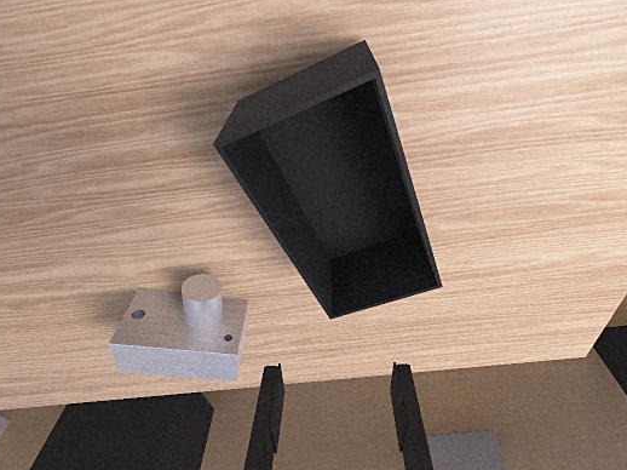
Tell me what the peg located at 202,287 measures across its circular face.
1.2 inches

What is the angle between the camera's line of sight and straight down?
37°

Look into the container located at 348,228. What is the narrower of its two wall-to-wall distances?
2.9 inches

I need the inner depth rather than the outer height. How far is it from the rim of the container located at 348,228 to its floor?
2.4 inches

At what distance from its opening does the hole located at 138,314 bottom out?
0.2 inches

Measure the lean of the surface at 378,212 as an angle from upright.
90°

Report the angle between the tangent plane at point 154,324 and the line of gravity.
0°

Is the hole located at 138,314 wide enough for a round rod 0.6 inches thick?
no

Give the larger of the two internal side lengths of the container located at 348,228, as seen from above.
5.2 inches

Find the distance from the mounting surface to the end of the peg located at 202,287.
1.4 inches

